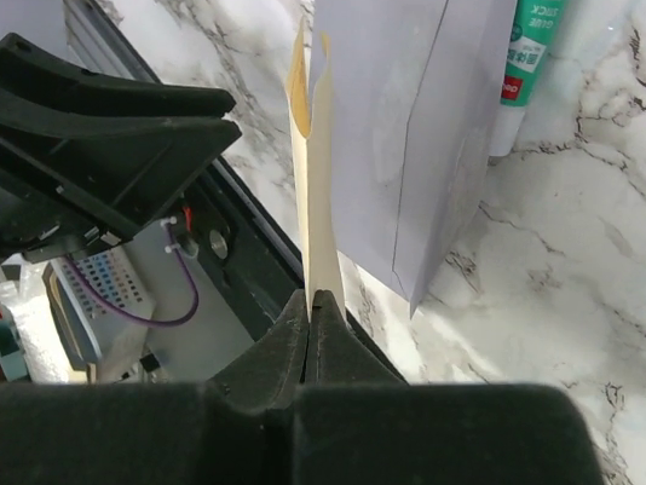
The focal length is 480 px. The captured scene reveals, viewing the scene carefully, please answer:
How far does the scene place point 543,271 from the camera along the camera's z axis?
223 mm

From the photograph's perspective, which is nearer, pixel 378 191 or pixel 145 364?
pixel 378 191

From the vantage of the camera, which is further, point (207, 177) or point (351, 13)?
point (207, 177)

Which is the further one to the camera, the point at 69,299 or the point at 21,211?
the point at 69,299

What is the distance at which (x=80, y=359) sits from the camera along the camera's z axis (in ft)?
2.061

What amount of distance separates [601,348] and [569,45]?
0.134 metres

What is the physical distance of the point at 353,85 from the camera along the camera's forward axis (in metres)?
0.272

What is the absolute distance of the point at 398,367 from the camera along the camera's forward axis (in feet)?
1.096

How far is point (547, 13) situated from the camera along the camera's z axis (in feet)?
0.548

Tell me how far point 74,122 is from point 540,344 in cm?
25.8

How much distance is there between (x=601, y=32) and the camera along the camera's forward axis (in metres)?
0.170

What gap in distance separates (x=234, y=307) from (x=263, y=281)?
0.085 metres

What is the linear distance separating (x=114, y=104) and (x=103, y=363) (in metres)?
0.497

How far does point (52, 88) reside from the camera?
259 mm

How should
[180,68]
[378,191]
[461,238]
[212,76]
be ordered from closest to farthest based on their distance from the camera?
[461,238]
[378,191]
[212,76]
[180,68]

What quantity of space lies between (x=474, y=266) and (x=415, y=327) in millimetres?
71

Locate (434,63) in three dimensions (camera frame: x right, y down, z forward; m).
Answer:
(0.054, -0.087, 0.227)

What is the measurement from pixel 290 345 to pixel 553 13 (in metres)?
0.154

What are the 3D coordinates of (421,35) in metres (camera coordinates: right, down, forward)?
(0.048, -0.100, 0.227)

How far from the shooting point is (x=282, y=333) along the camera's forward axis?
0.107 metres

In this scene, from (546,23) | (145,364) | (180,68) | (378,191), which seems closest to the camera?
(546,23)

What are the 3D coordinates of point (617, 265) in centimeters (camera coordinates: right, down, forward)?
(12.4, 1.0, 19.6)

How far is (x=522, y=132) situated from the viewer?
20.6 cm
